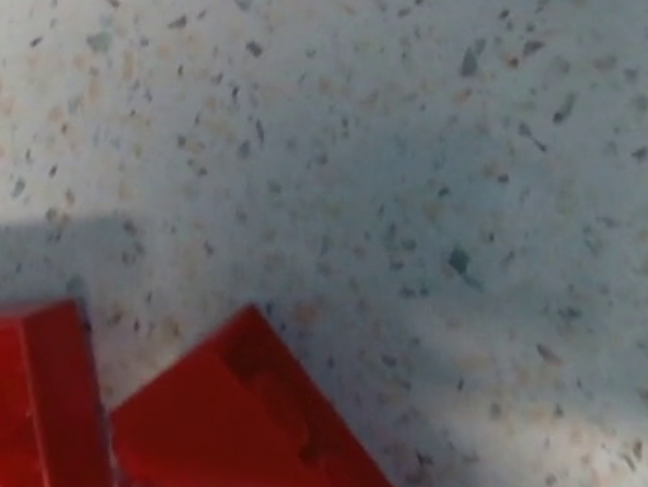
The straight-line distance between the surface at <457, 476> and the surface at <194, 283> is 57 millimetres.
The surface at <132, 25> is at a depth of 124 millimetres.
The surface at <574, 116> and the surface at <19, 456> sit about 103 millimetres from each other.
